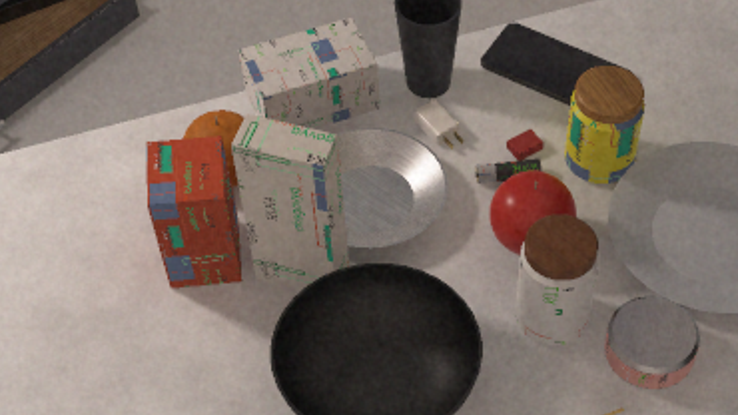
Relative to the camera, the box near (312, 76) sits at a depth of 137 cm.
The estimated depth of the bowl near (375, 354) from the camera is 124 cm.
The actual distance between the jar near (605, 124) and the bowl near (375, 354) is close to 31 cm.
